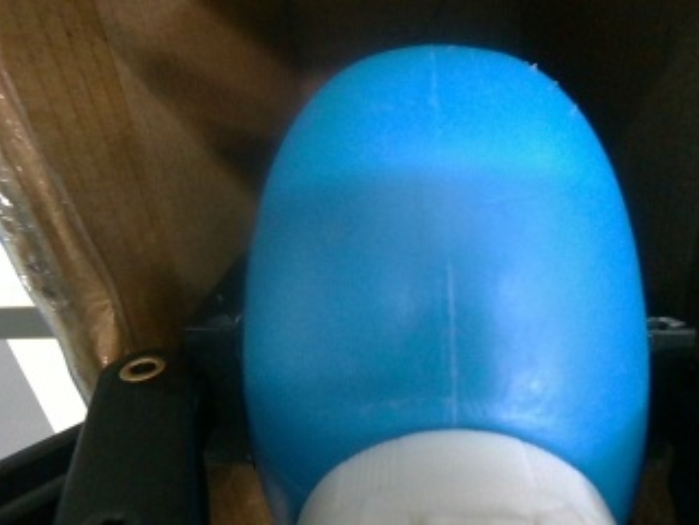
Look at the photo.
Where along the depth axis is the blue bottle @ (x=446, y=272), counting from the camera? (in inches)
2.1 in

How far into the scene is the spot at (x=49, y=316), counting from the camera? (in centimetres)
6.2 cm

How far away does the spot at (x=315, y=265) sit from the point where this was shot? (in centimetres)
5.6 cm

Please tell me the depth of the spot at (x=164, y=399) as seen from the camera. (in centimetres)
6.4 cm

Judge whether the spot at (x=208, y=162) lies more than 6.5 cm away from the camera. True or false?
True

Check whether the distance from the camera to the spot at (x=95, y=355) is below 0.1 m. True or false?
True

